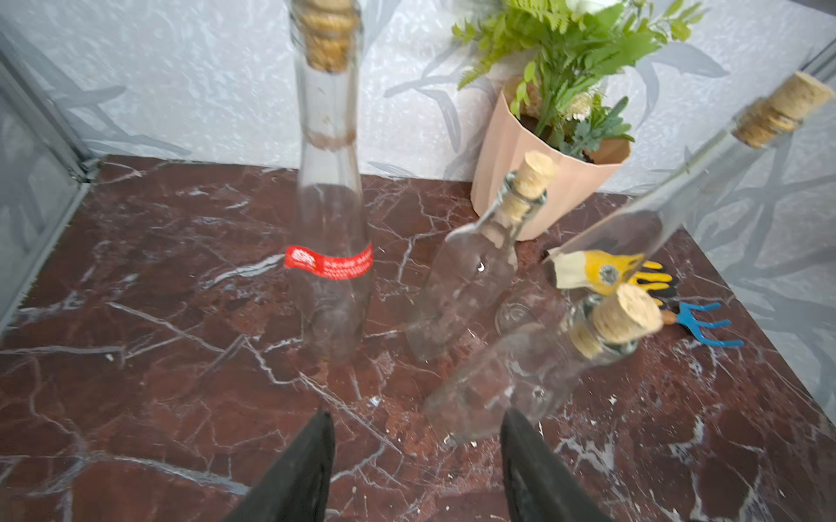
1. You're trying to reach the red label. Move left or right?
Left!
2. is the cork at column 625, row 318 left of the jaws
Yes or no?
No.
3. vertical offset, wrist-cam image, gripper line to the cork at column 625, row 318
You need 8 mm up.
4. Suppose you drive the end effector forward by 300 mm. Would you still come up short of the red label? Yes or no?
No.
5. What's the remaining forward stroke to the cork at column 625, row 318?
Looks like 42 mm.
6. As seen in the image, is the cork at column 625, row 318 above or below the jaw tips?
The cork at column 625, row 318 appears above the jaw tips in the image.
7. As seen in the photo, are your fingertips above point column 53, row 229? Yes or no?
No.
